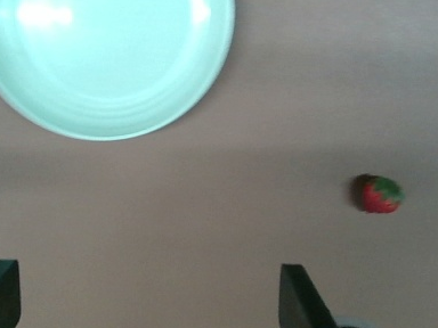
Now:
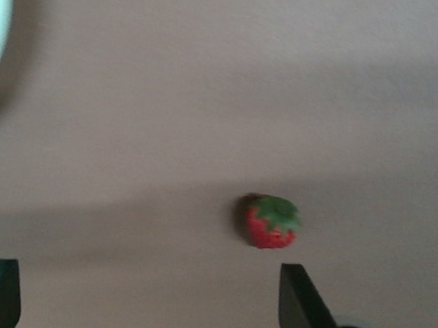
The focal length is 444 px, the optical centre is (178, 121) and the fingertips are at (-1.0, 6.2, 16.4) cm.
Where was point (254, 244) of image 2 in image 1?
[365, 208]
